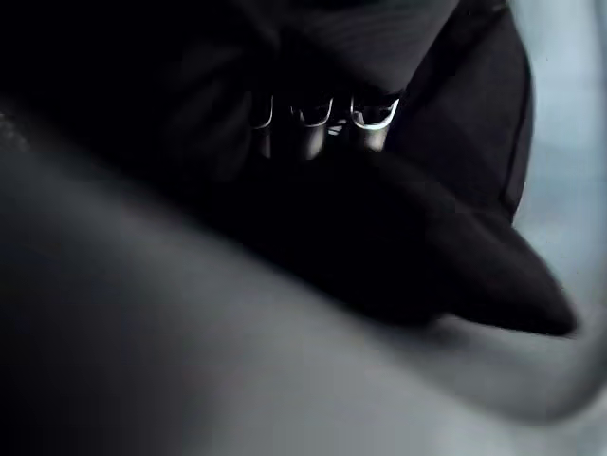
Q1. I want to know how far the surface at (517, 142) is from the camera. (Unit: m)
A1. 0.174 m.

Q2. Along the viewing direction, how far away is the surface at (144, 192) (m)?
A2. 0.095 m.

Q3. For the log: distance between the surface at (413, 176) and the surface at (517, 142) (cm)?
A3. 11.5 cm.

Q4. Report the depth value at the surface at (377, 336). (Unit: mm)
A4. 99 mm.

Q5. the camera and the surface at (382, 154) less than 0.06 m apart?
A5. No.

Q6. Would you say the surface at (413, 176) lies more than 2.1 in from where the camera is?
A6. Yes.

